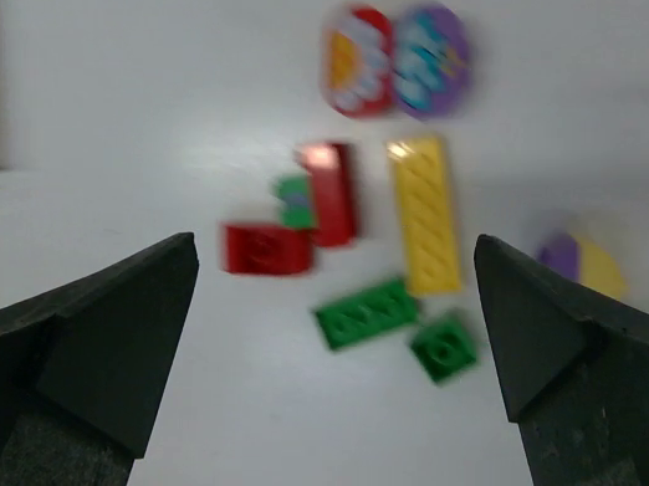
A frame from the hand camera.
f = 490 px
Looking down the gripper's axis, the fingertips are behind the long yellow brick seen at <425, 213> by 10.3 cm.
From the hand's current position, the long yellow brick seen at <425, 213> is to the right.
